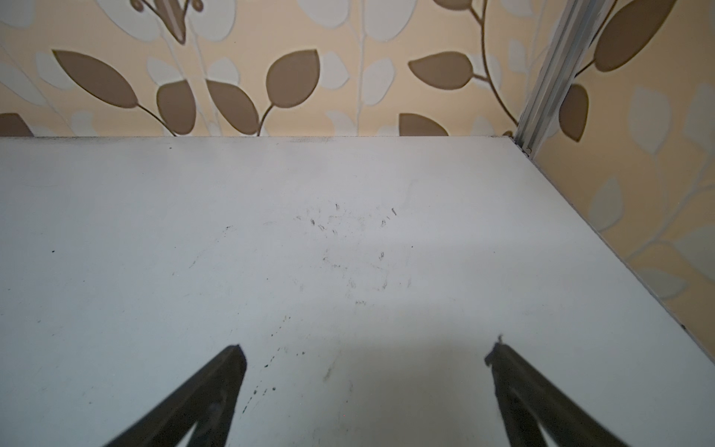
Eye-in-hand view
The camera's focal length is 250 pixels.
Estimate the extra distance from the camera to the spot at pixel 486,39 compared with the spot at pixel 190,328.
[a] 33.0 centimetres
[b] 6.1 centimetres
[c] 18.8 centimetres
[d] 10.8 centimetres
c
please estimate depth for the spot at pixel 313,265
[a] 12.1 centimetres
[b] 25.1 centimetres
b
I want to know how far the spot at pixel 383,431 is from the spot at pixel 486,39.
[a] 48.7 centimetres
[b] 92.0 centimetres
a
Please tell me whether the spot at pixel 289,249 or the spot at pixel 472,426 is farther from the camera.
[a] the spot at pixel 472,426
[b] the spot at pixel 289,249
b
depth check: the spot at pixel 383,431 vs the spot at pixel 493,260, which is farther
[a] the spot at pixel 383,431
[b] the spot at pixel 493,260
b
